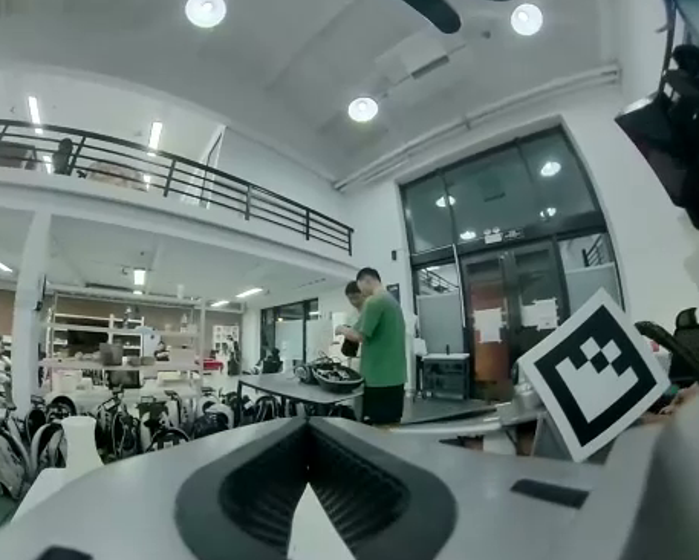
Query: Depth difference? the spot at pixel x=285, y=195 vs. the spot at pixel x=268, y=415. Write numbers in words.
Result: One hundred ninety-eight centimetres.
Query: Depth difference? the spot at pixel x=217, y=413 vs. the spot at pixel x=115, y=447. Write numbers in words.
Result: Seventy-eight centimetres.
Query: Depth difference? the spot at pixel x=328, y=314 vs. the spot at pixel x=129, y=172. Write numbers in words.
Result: Three hundred thirteen centimetres.
